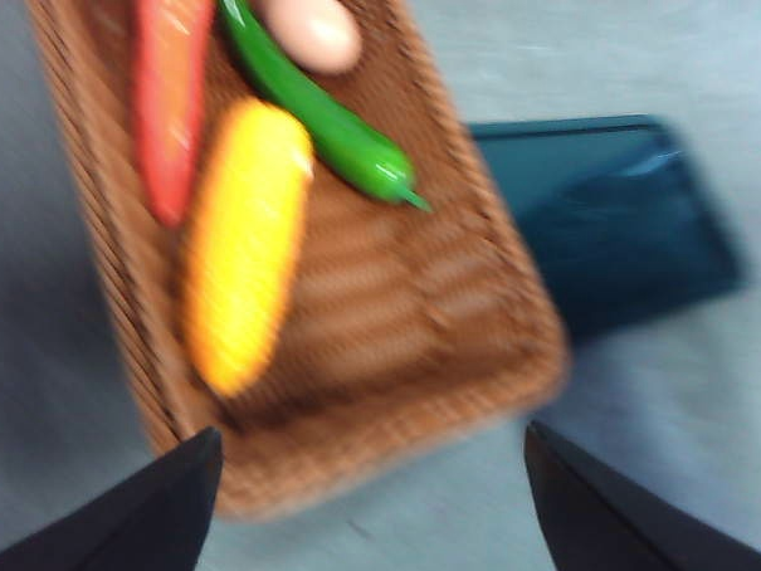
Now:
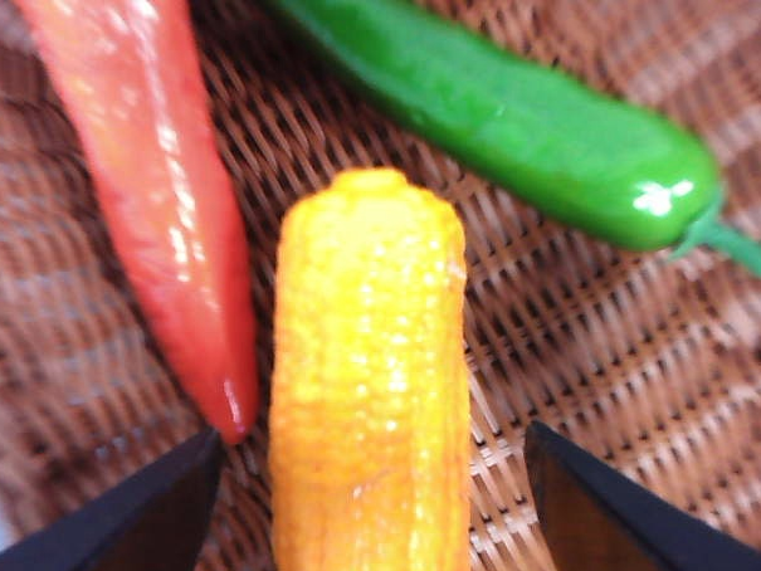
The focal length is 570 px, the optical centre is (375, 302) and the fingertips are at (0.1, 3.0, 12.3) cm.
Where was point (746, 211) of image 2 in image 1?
[422, 192]
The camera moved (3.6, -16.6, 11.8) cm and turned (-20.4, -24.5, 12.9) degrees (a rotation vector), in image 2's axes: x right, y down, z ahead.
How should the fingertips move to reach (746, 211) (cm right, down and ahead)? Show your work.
Match in image 1: (422, 192)
Lens distortion: small
Corrected for the turn = (422, 192) rotated by (20.4, 24.5, -12.9) degrees = (662, -126)
Disparity in y = -126 - 211 = -337 px
Pixels from centre = -126 - 302 = -428 px
Depth = (focal length · move down - pixels from centre · move ahead) / disparity = (570 · (-16.6) - (-428) · 11.8) / (-337) = (-9462 - (-5050.4)) / (-337) = -4411.6 / (-337) = 13.1 cm
Right of the camera = (x - centre x) · depth / focal length = (746 - 375) · 13.1 / 570 = 8.5 cm
Down from the camera = (y - centre y) · depth / focal length = (211 - 302) · 13.1 / 570 = -2.1 cm
From the fingertips = (right, down, depth) - fingertips = (8.5, -2.1, 13.1) - (0.1, 3.0, 12.3) = (8.4, -5.1, 0.8) cm
Would closing now pinch that exact spot? no
